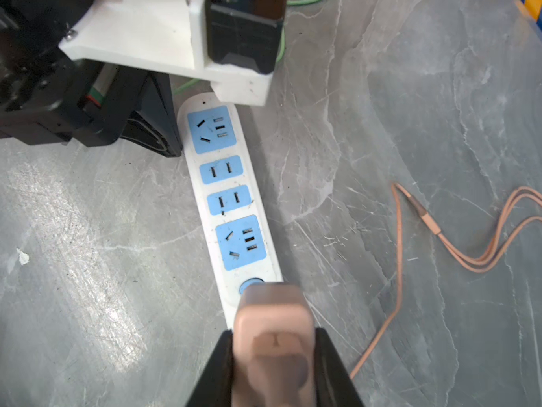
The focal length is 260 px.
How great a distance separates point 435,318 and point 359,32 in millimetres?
285

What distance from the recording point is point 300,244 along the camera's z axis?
24.8 centimetres

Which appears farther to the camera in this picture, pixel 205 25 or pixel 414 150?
pixel 414 150

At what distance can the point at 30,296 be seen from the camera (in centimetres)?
21.7

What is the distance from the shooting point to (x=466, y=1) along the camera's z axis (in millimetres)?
305

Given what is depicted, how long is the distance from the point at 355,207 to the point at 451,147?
0.422 ft

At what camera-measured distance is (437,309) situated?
0.259 m

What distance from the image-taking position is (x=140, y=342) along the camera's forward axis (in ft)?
0.732

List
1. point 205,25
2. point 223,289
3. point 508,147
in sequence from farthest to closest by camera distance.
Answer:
point 508,147
point 223,289
point 205,25

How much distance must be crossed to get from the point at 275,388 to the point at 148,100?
0.146m

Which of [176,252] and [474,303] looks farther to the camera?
[474,303]

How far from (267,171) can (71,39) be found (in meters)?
0.167

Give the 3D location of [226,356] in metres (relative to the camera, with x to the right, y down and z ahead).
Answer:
(-0.013, 0.042, 0.080)

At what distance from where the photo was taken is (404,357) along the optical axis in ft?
0.819

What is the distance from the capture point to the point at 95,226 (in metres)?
0.228

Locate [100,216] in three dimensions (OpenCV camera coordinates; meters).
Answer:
(-0.146, 0.010, 0.229)

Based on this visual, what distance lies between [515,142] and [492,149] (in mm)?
33

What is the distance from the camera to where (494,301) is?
267mm

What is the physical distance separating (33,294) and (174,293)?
10.8 centimetres

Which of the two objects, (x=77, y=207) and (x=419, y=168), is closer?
(x=77, y=207)

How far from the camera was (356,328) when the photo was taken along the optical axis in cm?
24.7

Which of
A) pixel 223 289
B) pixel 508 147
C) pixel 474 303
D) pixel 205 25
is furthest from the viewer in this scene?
pixel 508 147

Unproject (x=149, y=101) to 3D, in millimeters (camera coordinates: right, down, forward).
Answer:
(-70, -55, 152)
